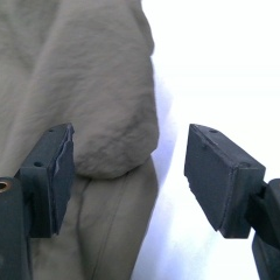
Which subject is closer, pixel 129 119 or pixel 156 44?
pixel 129 119

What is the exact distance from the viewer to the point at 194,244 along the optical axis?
13.9 centimetres

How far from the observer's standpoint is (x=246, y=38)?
0.185 meters

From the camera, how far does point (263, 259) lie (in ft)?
0.241

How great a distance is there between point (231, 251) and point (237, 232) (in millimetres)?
61

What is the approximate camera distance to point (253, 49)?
7.10 inches

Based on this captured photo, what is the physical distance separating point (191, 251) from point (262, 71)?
12.1 centimetres

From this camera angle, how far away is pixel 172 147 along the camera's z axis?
0.159m

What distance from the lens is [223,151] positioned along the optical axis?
0.086m

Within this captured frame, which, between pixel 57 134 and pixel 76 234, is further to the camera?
pixel 76 234

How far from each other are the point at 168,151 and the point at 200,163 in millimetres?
61

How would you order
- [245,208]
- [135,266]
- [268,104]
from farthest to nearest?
[268,104] > [135,266] > [245,208]

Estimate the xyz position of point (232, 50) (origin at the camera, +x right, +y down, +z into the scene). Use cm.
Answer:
(6.3, -6.2, 18.2)

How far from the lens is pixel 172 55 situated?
18.6cm

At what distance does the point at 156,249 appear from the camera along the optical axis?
0.139 m

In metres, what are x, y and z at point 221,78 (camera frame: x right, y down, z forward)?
(0.053, -0.041, 0.175)
